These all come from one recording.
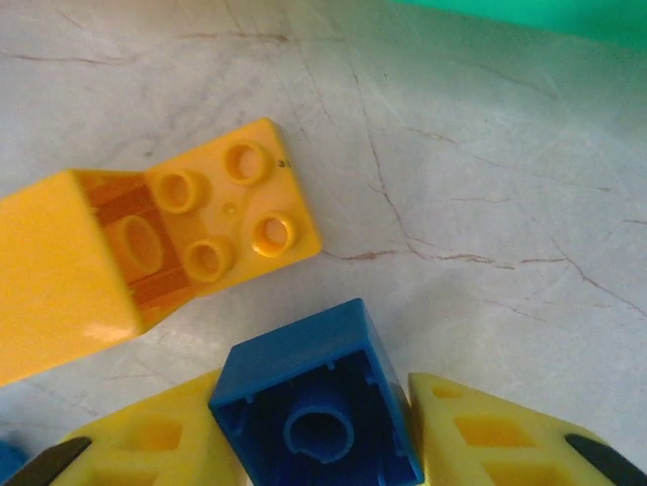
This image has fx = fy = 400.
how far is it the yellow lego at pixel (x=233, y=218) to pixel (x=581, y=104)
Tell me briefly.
Close to 8.0 centimetres.

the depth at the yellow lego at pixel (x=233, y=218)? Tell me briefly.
About 8.6 centimetres.

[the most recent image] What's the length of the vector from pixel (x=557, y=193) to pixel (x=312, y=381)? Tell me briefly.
Straight line: 6.8 centimetres.

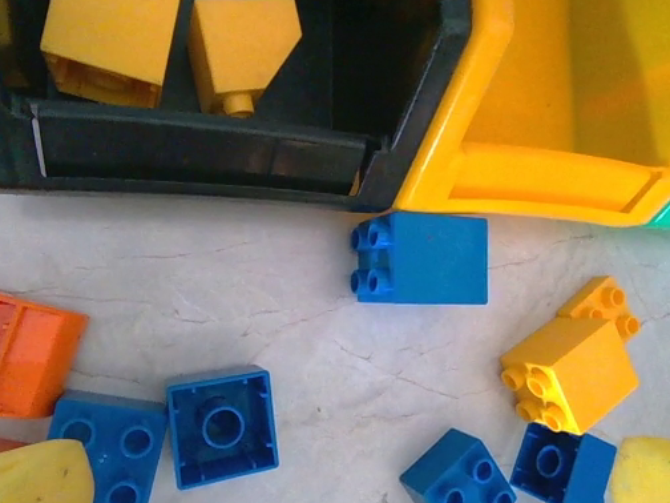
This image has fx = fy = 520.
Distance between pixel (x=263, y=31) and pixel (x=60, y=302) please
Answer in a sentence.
I'd say 10.7 centimetres.

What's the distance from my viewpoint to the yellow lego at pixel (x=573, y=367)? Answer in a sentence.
Its depth is about 20.0 centimetres.

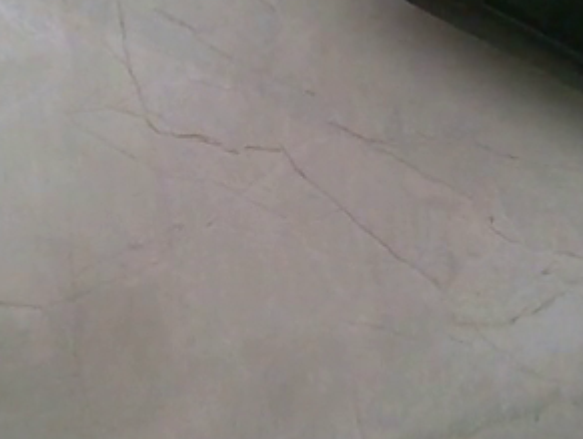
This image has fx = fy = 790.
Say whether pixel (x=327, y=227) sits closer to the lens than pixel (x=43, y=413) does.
Nope.

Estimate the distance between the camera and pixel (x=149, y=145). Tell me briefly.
Close to 18.6 centimetres.

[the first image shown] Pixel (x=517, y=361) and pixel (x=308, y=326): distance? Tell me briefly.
Approximately 5.2 centimetres.

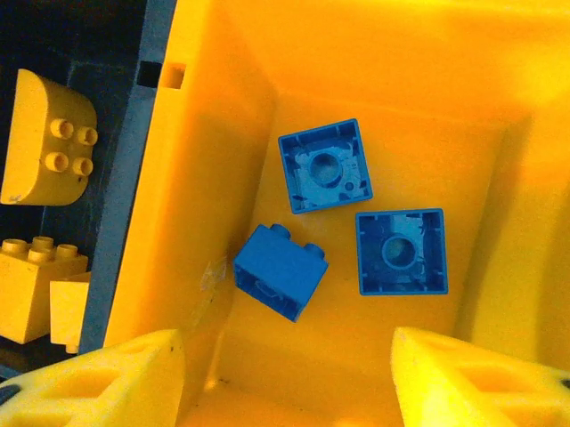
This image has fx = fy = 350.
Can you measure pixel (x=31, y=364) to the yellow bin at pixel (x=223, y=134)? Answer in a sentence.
I get 13.6 centimetres.

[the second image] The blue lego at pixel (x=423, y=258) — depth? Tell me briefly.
18.1 centimetres or so.

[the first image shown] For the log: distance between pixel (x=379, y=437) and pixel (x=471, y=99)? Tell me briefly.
Roughly 7.6 centimetres.

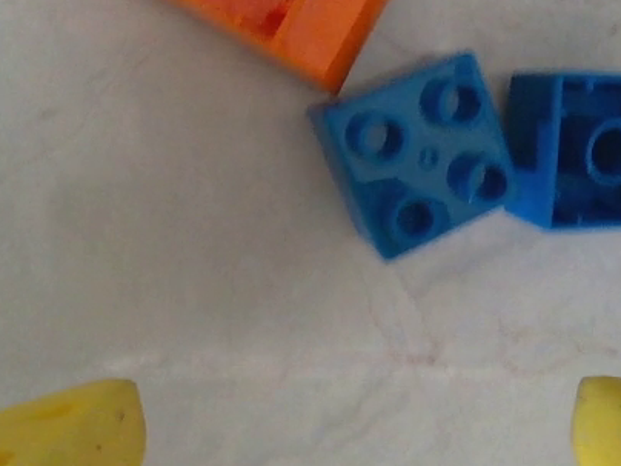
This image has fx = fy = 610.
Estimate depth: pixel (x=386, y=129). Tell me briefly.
Maybe 11.2 centimetres.

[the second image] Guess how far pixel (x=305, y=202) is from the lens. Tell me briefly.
Approximately 16.9 centimetres.

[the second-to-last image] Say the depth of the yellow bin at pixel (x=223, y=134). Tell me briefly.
Around 11.5 centimetres.

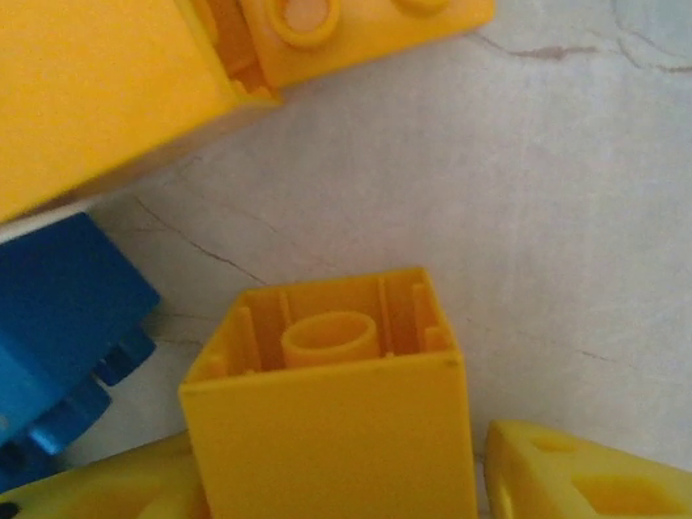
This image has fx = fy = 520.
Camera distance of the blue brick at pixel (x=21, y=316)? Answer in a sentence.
That's 6.2 centimetres.

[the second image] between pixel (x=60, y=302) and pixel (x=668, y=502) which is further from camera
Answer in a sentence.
Pixel (x=60, y=302) lies farther out.

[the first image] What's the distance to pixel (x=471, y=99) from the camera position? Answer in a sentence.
Its depth is about 8.8 centimetres.

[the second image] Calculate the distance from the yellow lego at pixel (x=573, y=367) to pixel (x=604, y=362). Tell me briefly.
Somewhere around 1.6 centimetres.

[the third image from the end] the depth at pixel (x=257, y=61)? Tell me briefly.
About 12.6 centimetres.

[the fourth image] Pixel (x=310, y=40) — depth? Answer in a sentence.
The depth is 10.6 centimetres.

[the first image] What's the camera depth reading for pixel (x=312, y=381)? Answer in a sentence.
Pixel (x=312, y=381) sits about 8.0 centimetres away.

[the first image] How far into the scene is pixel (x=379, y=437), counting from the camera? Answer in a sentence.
It's roughly 8.2 centimetres from the lens.

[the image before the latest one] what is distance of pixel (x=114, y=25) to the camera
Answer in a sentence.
Its depth is about 11.5 centimetres.

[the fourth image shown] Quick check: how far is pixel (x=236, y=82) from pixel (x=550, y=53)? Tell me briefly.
About 8.7 centimetres apart.

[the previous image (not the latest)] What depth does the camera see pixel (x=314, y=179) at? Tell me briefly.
Estimated at 12.9 centimetres.

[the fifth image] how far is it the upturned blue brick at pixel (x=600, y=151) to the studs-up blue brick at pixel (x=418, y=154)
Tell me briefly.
About 4.1 centimetres.

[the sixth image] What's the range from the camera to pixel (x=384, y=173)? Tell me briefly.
8.1 centimetres.

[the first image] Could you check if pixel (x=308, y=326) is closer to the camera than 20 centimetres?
Yep.

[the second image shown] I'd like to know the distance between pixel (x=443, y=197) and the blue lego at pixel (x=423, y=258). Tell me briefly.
approx 2.2 centimetres

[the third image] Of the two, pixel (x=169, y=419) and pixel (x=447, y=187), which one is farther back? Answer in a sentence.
Pixel (x=447, y=187) is the more distant one.

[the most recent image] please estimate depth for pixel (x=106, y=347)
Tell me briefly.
Roughly 7.1 centimetres from the viewpoint.

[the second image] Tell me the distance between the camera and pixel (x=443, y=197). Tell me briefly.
Roughly 17.7 centimetres.

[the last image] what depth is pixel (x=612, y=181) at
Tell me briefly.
About 8.0 centimetres from the camera.

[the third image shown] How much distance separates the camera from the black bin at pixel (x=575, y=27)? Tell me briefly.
Around 19.6 centimetres.

